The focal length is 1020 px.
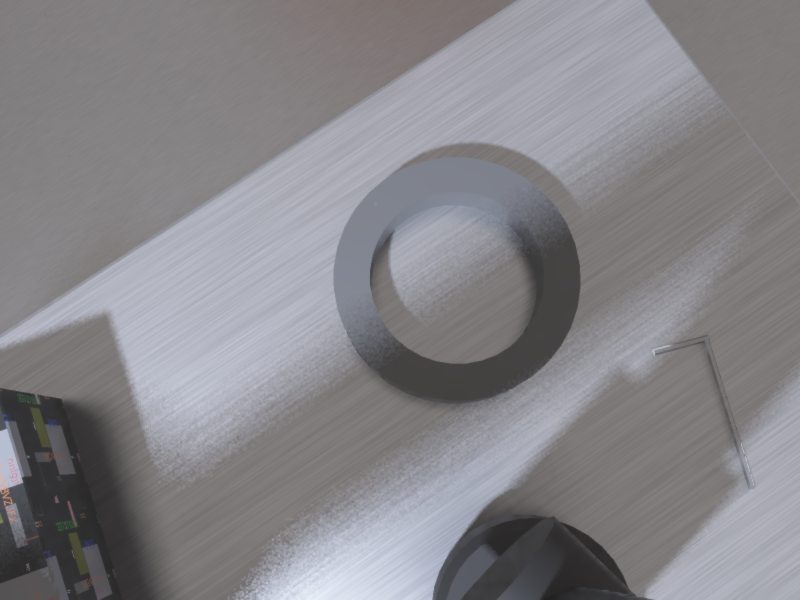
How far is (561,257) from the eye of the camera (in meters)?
0.44

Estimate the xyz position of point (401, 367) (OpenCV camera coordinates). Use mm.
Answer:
(1, 29, 437)

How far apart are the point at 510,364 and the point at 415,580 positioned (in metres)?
0.10

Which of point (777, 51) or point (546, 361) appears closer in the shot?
point (546, 361)

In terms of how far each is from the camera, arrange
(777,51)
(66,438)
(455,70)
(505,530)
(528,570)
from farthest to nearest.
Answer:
1. (777,51)
2. (455,70)
3. (66,438)
4. (505,530)
5. (528,570)

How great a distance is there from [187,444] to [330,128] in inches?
6.28

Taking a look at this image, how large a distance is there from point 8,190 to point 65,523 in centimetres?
95.4

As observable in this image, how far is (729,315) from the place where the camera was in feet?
1.52

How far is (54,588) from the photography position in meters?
0.37

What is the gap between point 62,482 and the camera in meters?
0.42

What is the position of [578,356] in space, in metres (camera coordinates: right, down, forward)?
(0.081, 0.026, 0.462)

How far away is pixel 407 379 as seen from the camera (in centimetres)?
43.6

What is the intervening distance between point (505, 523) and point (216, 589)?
0.13 meters

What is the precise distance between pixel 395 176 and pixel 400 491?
140mm

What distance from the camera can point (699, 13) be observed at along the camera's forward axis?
1301 mm

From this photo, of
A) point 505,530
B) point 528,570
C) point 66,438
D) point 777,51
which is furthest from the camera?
point 777,51

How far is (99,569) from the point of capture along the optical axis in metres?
0.43

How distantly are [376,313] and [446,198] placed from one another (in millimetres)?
63

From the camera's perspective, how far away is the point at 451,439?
0.46 m

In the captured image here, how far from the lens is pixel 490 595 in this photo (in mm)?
327

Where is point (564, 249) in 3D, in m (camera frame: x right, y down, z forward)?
(0.072, -0.022, 0.445)

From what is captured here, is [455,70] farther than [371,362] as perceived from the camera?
Yes
